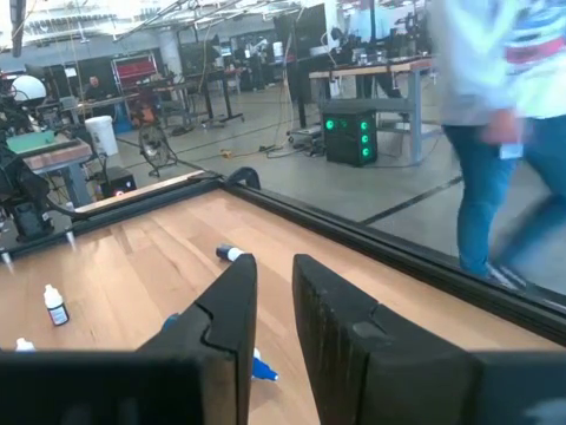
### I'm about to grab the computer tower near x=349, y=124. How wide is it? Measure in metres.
0.48 m

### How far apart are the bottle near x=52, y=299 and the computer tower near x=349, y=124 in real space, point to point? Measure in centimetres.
328 cm

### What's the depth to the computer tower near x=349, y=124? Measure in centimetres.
337 cm

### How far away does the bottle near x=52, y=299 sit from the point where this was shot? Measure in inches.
17 in

